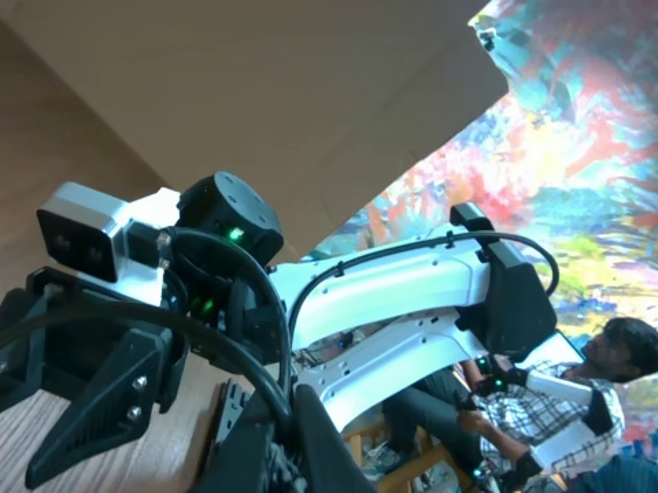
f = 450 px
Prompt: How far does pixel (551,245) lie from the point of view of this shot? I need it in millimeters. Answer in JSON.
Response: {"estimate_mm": 2668}

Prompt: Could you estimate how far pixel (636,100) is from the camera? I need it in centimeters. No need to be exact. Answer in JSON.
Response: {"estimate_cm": 237}

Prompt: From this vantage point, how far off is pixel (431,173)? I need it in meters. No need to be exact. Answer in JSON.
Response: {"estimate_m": 2.49}

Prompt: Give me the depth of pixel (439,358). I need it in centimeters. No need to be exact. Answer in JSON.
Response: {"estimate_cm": 43}

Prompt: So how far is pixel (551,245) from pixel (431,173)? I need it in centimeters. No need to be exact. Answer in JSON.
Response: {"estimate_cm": 84}

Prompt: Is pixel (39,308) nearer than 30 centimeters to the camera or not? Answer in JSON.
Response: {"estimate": true}

